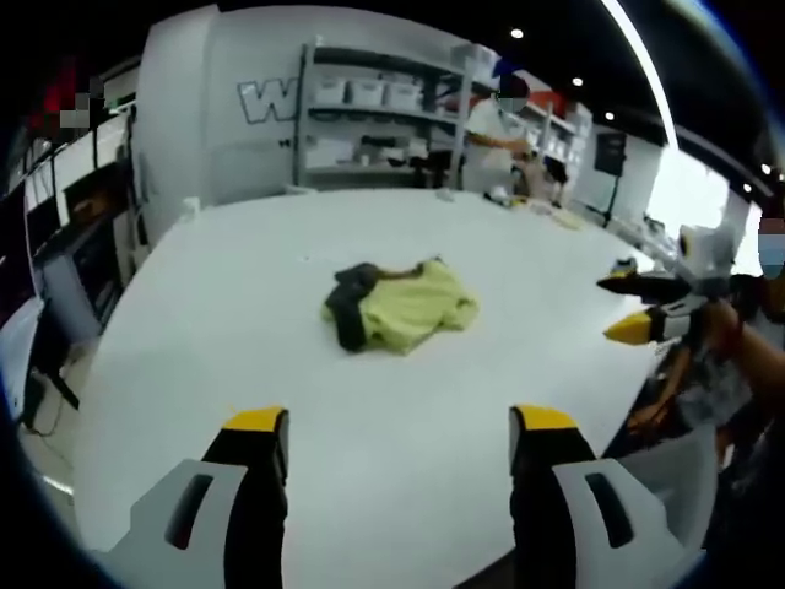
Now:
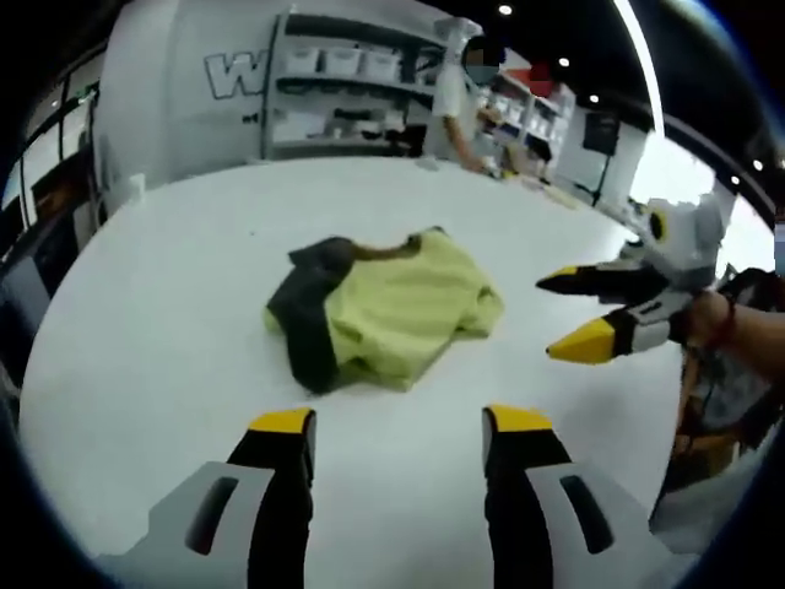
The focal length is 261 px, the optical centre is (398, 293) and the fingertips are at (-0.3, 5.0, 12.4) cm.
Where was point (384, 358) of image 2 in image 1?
[392, 334]
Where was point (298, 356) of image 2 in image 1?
[344, 331]
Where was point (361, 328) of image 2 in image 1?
[380, 317]
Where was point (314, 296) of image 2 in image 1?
[353, 300]
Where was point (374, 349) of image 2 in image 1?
[387, 329]
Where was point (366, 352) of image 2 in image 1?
[382, 330]
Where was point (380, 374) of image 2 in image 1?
[388, 343]
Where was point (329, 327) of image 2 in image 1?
[362, 316]
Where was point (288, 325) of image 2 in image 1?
[338, 315]
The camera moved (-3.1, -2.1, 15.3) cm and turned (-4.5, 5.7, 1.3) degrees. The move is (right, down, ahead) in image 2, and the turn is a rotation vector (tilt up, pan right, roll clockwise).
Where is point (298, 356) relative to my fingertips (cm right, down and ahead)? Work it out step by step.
Match in image 1: (344, 331)
Lens distortion: too large to triangulate
Estimated depth ≈ 17.7 cm
Right of the camera ≈ -7.3 cm
Down from the camera ≈ 4.6 cm
Offset = (right, down, depth) - fingertips = (-7.3, 4.6, 17.7) - (-0.3, 5.0, 12.4) = (-7.0, -0.4, 5.3) cm
Between the fingers? no
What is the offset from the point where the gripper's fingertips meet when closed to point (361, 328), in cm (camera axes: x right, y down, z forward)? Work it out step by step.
Match in image 1: (380, 317)
Lens distortion: small
Corrected for the turn = (380, 317) rotated by (4.5, -5.7, -1.3) degrees = (354, 297)
Parallax in y = 297 - 328 = -31 px
Pixels from centre = 297 - 293 = 4 px
Depth = (focal length × move down - pixels from centre × move ahead) / parallax = (261 × (-2.1) - 4 × 15.3) / (-31) = (-548.1 - 61.2) / (-31) = -609.3 / (-31) = 19.7 cm
Right of the camera = (x - centre x) × depth / focal length = (361 - 398) × 19.7 / 261 = -2.8 cm
Down from the camera = (y - centre y) × depth / focal length = (328 - 293) × 19.7 / 261 = 2.6 cm
Offset = (right, down, depth) - fingertips = (-2.8, 2.6, 19.7) - (-0.3, 5.0, 12.4) = (-2.5, -2.4, 7.3) cm
Between the fingers? no
